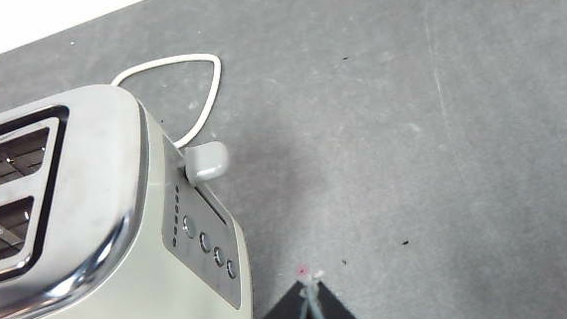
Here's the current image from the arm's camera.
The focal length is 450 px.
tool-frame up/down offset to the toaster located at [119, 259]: down: 3.0 centimetres
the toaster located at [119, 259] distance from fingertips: 12.2 centimetres
